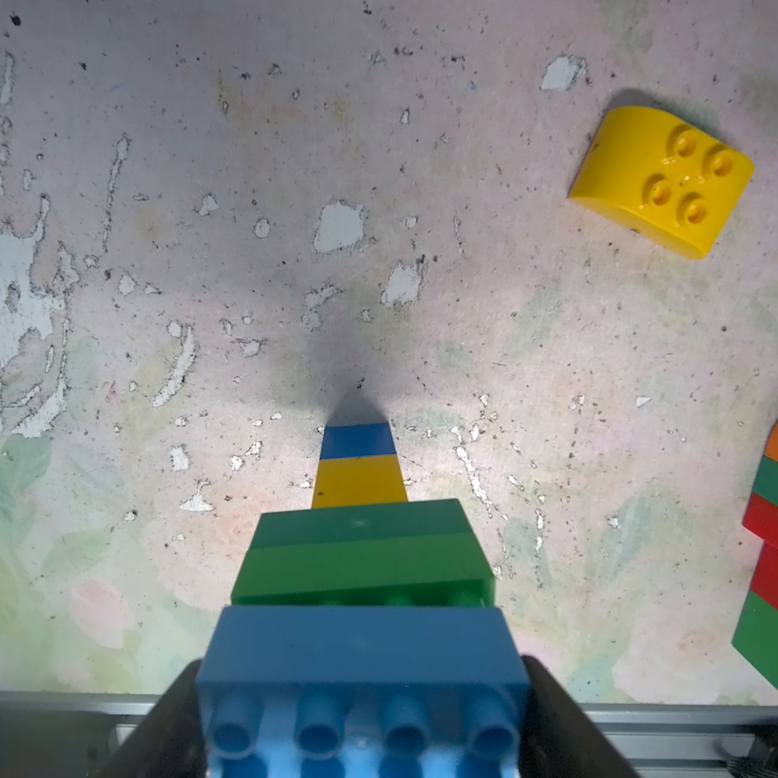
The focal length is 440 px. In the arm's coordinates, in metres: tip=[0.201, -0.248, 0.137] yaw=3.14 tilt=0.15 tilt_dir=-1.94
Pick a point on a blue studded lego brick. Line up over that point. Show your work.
Blue studded lego brick: at (365, 439)
Spot straight below the gripper: (363, 664)
Gap right in the picture ≈ 0.007 m
Gap up in the picture ≈ 0.007 m
Picture right, in the arm's axes = (cos(yaw), sin(yaw)) = (cos(3.14), sin(3.14)) = (-1.000, 0.002)
Picture up, in the arm's axes = (-sin(yaw), cos(yaw)) = (-0.002, -1.000)
Move = gap right × picture right + gap up × picture up = 0.007 × (-1.000, 0.002) + 0.007 × (-0.002, -1.000) = (-0.007, -0.007) m
Goal = tip + move = (0.201, -0.248) + (-0.007, -0.007) = (0.194, -0.255) m
Distance to move = √((-0.007)² + (-0.007)²) = 0.010 m
Lined up to begin with (within 0.02 m)? 0.010 < 0.02, so yes
